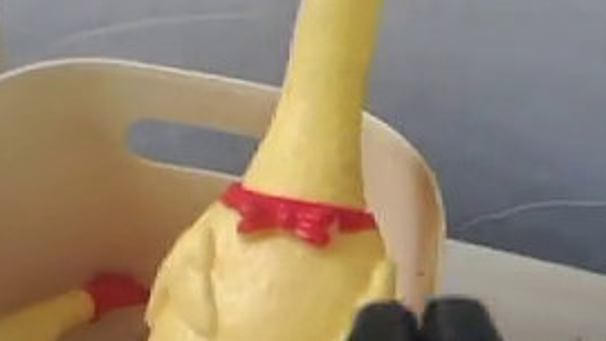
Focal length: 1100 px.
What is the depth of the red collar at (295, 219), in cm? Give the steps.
True size ≈ 4.1 cm
Opposite edges: (226, 205), (355, 231)
Apparent size = √((355 − 226)² + (231 − 205)²) = 132 px
Distance = focal length × true size / apparent size = 1100 × 4.1 / 132 = 34.2 cm
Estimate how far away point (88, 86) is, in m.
0.410
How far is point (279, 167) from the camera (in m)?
0.337
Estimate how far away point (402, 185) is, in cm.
39.2
